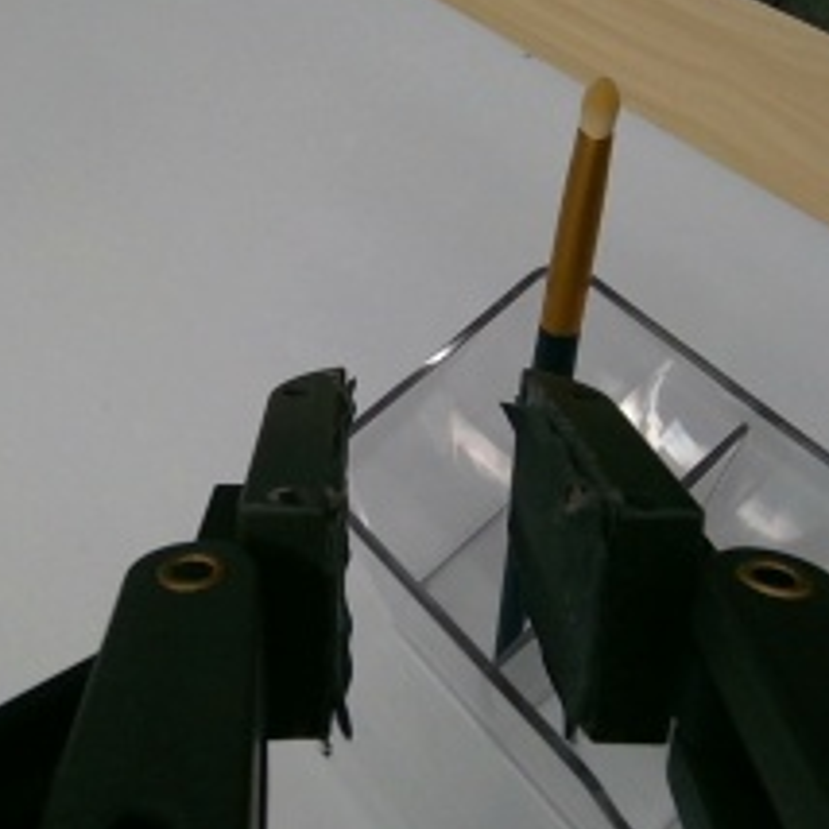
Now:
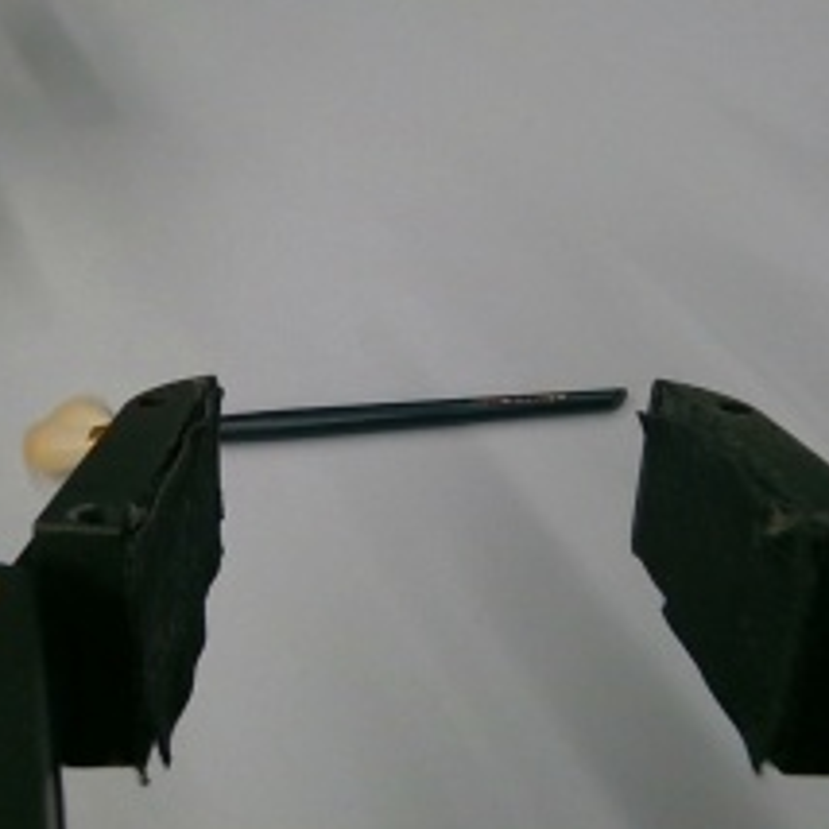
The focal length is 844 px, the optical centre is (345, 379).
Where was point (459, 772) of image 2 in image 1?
out of view
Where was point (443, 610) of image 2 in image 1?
out of view
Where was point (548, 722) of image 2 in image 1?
out of view
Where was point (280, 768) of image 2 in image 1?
out of view
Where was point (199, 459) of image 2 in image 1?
on the gripper
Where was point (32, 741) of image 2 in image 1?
on the gripper
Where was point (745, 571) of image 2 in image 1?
on the gripper
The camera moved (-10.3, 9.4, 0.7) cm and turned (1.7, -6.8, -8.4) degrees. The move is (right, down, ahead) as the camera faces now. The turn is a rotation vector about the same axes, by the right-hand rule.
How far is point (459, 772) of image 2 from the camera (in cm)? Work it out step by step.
In image 1: out of view, so can't triangulate
Estimated depth ≈ 17.2 cm
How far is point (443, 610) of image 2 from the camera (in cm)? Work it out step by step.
In image 1: out of view, so can't triangulate
Estimated depth ≈ 19.1 cm
